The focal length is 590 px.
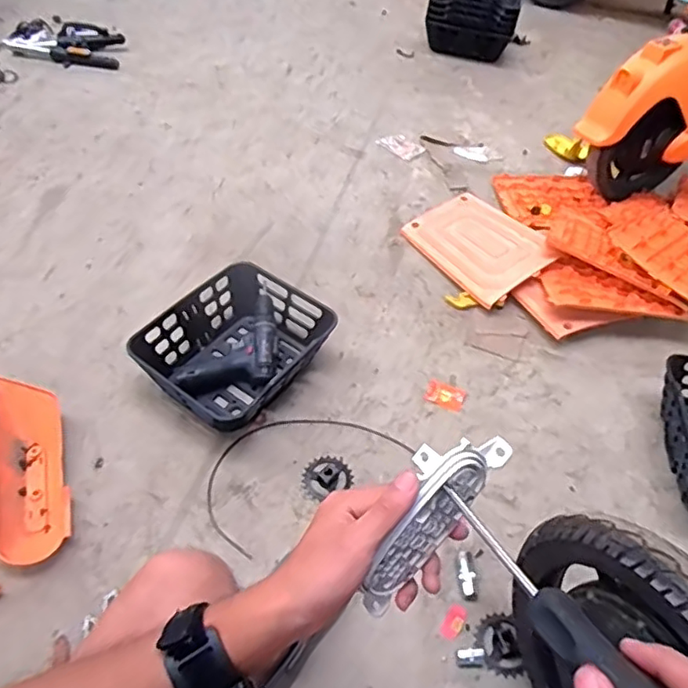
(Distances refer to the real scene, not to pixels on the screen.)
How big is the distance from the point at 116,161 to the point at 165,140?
0.155 meters

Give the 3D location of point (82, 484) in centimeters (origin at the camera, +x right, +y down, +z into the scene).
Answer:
(-43.5, 23.4, 97.8)

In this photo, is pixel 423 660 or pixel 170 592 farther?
pixel 423 660

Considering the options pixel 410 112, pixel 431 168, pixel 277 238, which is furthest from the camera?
pixel 410 112

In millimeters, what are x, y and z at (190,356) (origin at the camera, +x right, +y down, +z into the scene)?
(-303, 24, 1163)

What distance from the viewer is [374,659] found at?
845mm

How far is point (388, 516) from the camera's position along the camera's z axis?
38.2cm

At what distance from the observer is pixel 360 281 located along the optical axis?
1369 mm

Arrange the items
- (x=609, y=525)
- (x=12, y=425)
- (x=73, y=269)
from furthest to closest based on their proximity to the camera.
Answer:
(x=73, y=269)
(x=12, y=425)
(x=609, y=525)

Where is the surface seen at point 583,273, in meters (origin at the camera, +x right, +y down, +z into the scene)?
(0.550, -0.161, 1.351)

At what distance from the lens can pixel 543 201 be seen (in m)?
1.587

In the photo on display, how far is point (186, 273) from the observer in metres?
1.338

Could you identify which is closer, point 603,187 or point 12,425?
point 12,425

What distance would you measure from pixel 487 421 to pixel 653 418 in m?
0.351

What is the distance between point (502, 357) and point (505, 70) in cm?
140.9

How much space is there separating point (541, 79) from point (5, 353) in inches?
76.65

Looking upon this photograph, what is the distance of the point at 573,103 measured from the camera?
2020 mm

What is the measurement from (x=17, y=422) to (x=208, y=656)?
79.1 cm

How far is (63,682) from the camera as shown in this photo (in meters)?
0.361

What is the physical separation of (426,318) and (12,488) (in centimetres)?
85.1

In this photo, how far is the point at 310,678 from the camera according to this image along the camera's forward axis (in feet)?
2.721

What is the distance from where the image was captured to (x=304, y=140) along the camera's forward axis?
171.0 cm

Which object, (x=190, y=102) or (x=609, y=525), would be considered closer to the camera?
(x=609, y=525)
